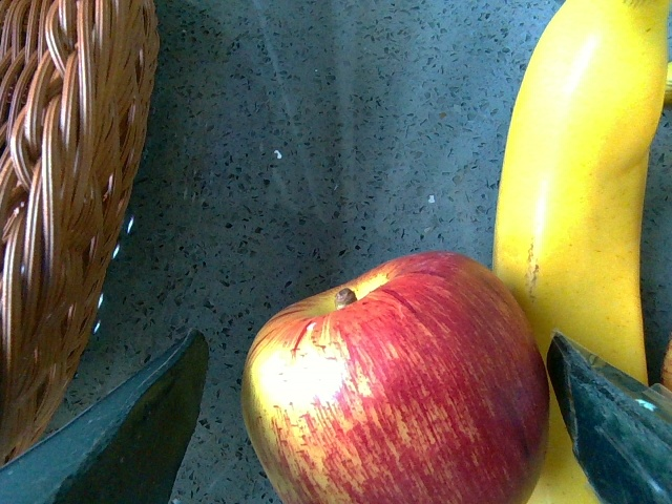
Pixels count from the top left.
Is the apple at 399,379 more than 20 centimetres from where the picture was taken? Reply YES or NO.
NO

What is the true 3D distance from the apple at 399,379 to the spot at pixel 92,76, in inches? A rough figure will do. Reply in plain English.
The direct distance between the apple at 399,379 and the spot at pixel 92,76 works out to 4 inches.

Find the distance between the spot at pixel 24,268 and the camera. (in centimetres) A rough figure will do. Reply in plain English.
The z-distance from the camera to the spot at pixel 24,268 is 8 centimetres.

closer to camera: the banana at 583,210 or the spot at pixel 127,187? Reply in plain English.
Comparing how far the banana at 583,210 and the spot at pixel 127,187 are from the camera, the nearer is the banana at 583,210.

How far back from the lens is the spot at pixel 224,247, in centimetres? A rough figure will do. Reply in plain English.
In camera coordinates, the spot at pixel 224,247 has a depth of 16 centimetres.

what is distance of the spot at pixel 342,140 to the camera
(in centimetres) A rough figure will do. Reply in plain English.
The estimated depth of the spot at pixel 342,140 from the camera is 17 centimetres.

